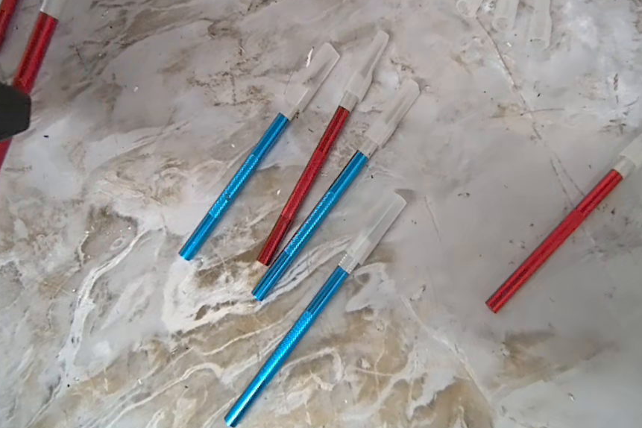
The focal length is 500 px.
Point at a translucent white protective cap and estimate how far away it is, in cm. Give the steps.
Location: (400, 105)
Edge pixels: (364, 154), (416, 82)
Size in the image = √((416 - 364)² + (154 - 82)²) = 89 px
Physical size ≈ 4.9 cm
Depth = focal length · physical size / size in the image = 500 · 4.9 / 89 = 27.5 cm
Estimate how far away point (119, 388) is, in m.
0.27
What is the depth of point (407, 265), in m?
0.27
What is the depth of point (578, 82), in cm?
28.3
